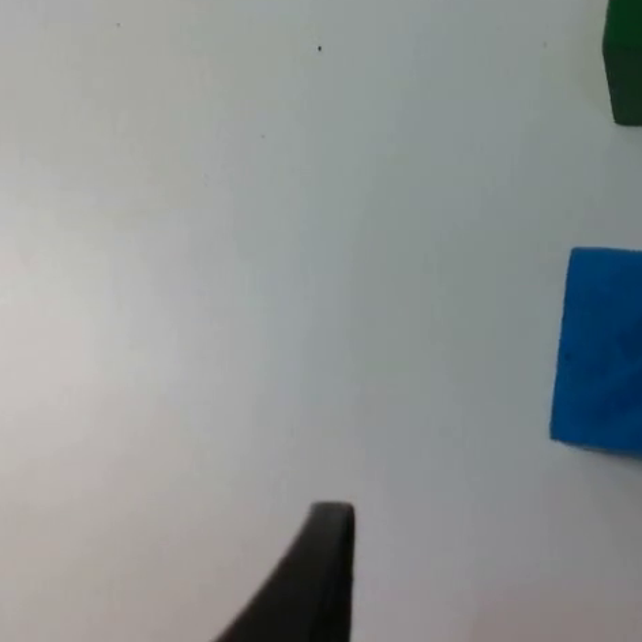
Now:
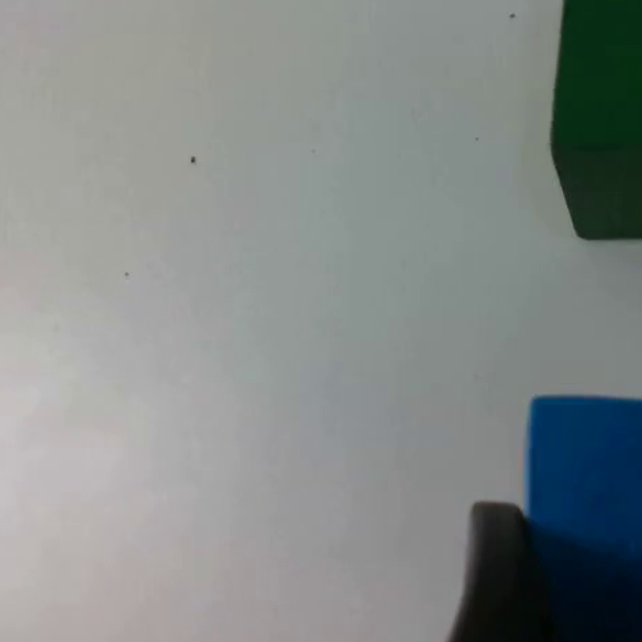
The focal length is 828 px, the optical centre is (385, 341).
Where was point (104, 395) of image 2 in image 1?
[238, 227]
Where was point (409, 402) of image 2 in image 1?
[475, 242]
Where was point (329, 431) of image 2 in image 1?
[412, 260]
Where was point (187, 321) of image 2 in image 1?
[306, 173]
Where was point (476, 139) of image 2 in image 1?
[544, 43]
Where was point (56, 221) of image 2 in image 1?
[202, 90]
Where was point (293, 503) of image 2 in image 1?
[382, 311]
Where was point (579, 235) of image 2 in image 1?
[616, 121]
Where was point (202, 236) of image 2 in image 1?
[320, 108]
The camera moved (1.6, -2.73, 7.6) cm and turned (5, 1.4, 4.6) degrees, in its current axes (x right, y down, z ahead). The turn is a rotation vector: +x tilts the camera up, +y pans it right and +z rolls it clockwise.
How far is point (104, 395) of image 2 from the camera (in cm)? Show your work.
Match in image 1: (238, 227)
Lens distortion: small
Without the rotation = (238, 227) rotated by (-5, -1.4, -4.6) degrees = (212, 312)
Parallax in x = 212 − 104 = 108 px
Pixels from centre = 212 − 385 = -173 px
Depth = (focal length × move right − pixels from centre × move ahead) ÷ parallax = (828 × 1.6 − (-173) × 7.6) ÷ 108 = (1324.8 − (-1314.8)) ÷ 108 = 2639.6 ÷ 108 = 24.4 cm
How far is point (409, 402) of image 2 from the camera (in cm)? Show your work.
Match in image 1: (475, 242)
Lens distortion: small
Without the rotation = (475, 242) rotated by (-5, -1.4, -4.6) degrees = (449, 309)
Parallax in y = 309 − 402 = -93 px
Pixels from centre = 309 − 341 = -32 px
Depth = (focal length × move down − pixels from centre × move ahead) ÷ parallax = (828 × (-2.73) − (-32) × 7.6) ÷ (-93) = (-2260.44 − (-243.2)) ÷ (-93) = -2017.24 ÷ (-93) = 21.7 cm
